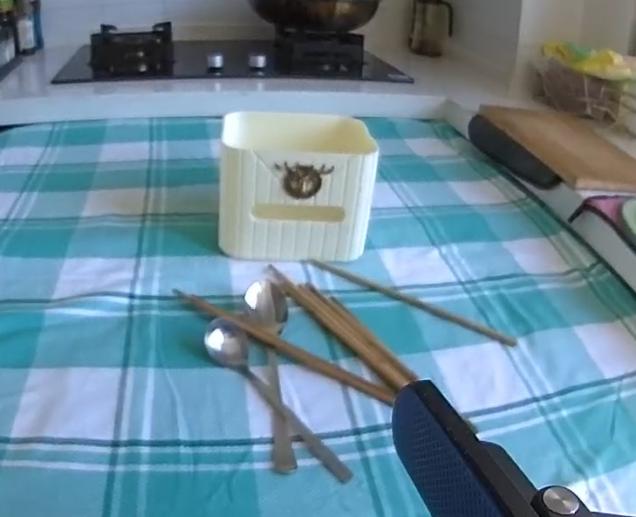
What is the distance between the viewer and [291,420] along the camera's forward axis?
39.6cm

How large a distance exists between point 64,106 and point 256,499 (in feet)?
2.62

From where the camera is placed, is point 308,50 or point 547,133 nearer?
point 547,133

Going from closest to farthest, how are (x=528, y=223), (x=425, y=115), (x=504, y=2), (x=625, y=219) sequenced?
(x=625, y=219)
(x=528, y=223)
(x=425, y=115)
(x=504, y=2)

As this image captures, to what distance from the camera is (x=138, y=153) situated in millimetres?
799

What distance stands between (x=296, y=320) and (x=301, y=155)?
15.7cm

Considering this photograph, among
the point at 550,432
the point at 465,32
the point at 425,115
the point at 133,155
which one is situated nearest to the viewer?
the point at 550,432

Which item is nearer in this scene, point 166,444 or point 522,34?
point 166,444

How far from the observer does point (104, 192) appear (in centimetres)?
67.1

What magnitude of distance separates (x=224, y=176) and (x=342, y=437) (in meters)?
0.28

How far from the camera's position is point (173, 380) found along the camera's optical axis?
41.3 centimetres

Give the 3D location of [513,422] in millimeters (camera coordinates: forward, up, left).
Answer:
(418, -133, -170)

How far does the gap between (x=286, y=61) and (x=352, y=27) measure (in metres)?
0.17

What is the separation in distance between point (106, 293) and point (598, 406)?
481 mm

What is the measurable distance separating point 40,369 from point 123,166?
0.43 meters

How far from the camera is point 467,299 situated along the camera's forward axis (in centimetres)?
56.1

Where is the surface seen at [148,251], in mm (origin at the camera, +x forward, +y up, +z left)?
(566, 8, 183)

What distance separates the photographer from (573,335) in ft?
1.71

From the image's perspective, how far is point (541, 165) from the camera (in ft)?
2.47

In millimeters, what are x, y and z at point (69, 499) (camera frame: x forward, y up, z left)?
(300, -161, 152)

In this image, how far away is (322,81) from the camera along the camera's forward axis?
3.394 ft

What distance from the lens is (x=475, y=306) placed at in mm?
551

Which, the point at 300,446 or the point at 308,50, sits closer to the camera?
the point at 300,446
